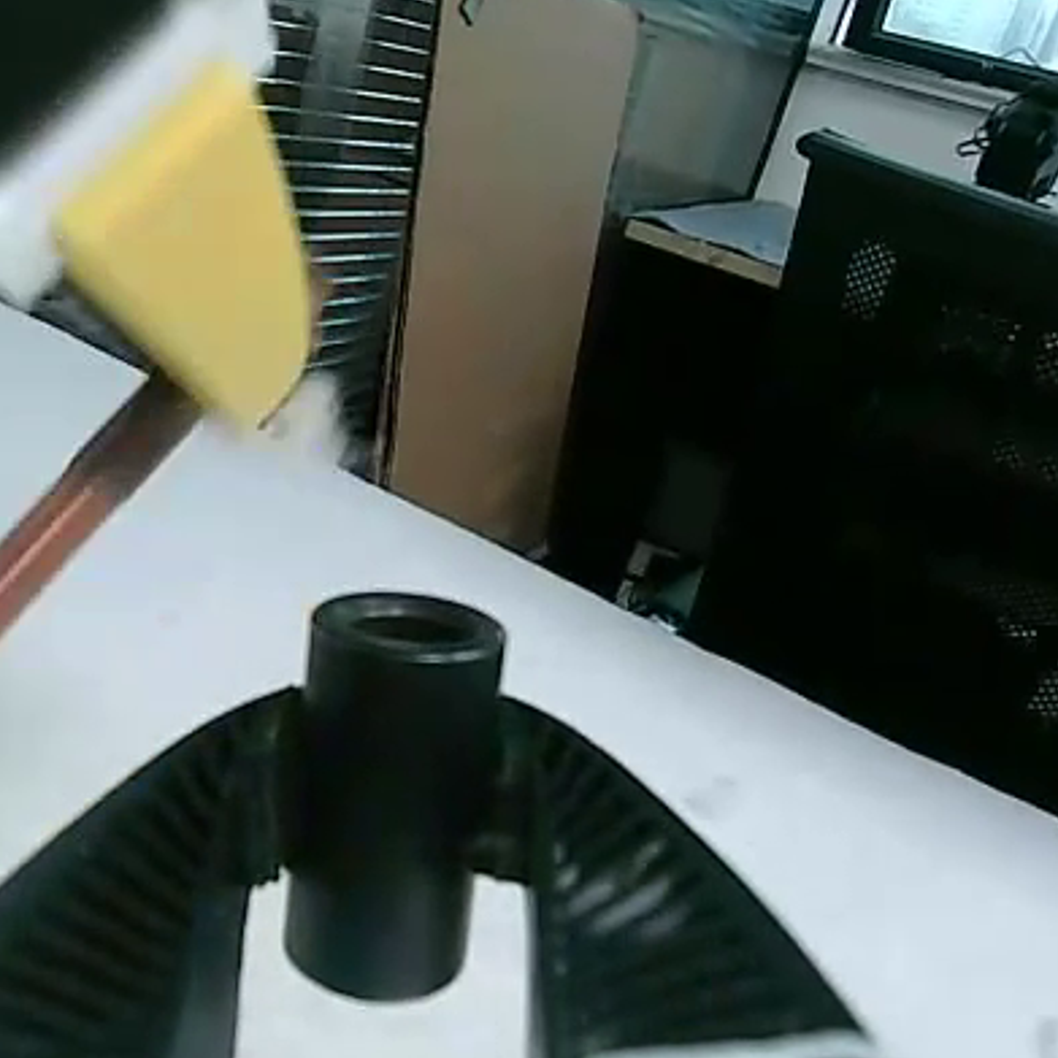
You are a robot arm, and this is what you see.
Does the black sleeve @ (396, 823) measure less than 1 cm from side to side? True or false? False.
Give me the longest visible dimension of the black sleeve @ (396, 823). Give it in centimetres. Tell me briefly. The true length of the black sleeve @ (396, 823), not its pixel size, is 4.1 cm.
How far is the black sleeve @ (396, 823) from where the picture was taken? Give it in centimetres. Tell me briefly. The black sleeve @ (396, 823) appears at a camera distance of 11.7 cm.
